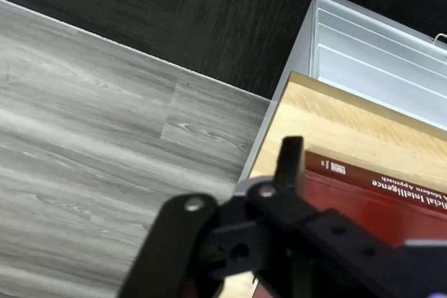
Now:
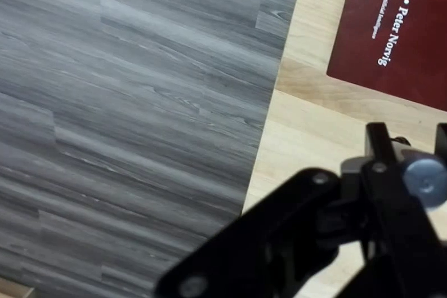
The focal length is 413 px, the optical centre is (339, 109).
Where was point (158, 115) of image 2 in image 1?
[39, 223]
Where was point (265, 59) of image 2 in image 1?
[169, 168]
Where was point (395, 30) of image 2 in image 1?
hidden
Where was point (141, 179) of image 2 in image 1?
[10, 294]
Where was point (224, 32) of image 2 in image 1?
[126, 142]
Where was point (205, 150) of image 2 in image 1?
[95, 258]
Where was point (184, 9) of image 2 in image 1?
[82, 119]
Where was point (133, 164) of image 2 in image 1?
[1, 277]
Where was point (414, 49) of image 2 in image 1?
hidden
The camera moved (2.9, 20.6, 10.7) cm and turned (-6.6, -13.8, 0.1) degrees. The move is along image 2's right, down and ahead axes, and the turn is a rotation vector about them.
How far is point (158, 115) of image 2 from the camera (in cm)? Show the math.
Match in image 1: (39, 223)
Lens distortion: small
Without the rotation = (39, 223) rotated by (6.6, 13.8, -0.1) degrees = (175, 162)
Disparity in y = 162 − 115 = 47 px
Pixels from centre = 162 − 109 = 53 px
Depth = (focal length × move down − pixels from centre × move ahead) ÷ disparity = (413 × 20.6 − 53 × 10.7) ÷ 47 = (8507.8 − 567.1) ÷ 47 = 7940.7 ÷ 47 = 169.0 cm
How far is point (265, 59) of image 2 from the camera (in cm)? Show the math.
Match in image 1: (169, 168)
Lens distortion: small
Without the rotation = (169, 168) rotated by (6.6, 13.8, -0.1) degrees = (278, 118)
Disparity in y = 118 − 59 = 59 px
Pixels from centre = 118 − 109 = 9 px
Depth = (focal length × move down − pixels from centre × move ahead) ÷ disparity = (413 × 20.6 − 9 × 10.7) ÷ 59 = (8507.8 − 96.3) ÷ 59 = 8411.5 ÷ 59 = 142.6 cm
